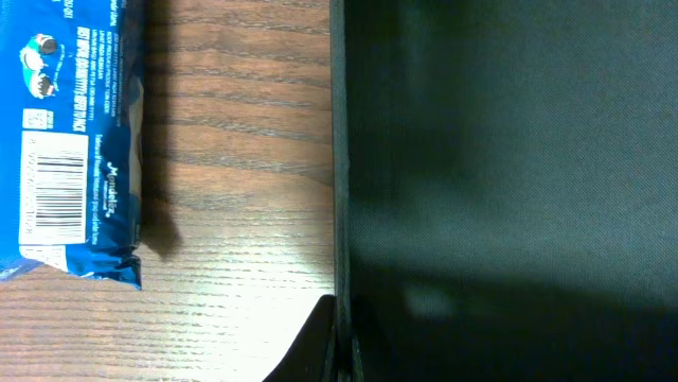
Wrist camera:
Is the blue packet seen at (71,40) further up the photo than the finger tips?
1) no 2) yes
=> 2) yes
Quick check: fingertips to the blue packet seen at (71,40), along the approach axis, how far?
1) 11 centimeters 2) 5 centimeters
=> 2) 5 centimeters
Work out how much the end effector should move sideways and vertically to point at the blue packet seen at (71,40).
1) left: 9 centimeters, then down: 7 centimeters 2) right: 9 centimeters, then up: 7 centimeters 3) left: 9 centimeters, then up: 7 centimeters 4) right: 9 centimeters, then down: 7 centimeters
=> 3) left: 9 centimeters, then up: 7 centimeters
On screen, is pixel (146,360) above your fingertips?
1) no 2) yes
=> 1) no
